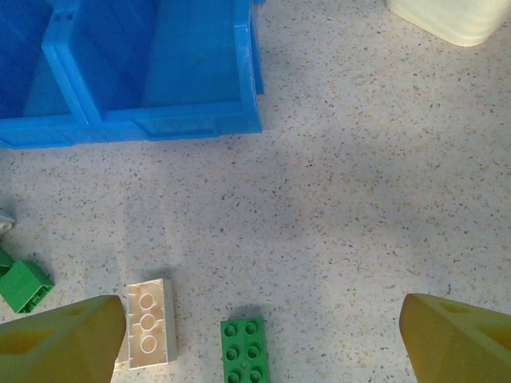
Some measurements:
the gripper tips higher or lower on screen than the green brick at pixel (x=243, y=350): higher
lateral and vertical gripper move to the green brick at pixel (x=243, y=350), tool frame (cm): left: 1.1 and down: 13.3
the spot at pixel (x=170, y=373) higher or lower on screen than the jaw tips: lower
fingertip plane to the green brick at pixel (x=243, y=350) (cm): 8.7
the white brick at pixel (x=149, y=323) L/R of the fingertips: left
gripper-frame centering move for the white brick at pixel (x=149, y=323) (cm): left: 8.7 and down: 12.9
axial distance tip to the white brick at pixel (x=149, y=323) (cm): 10.7
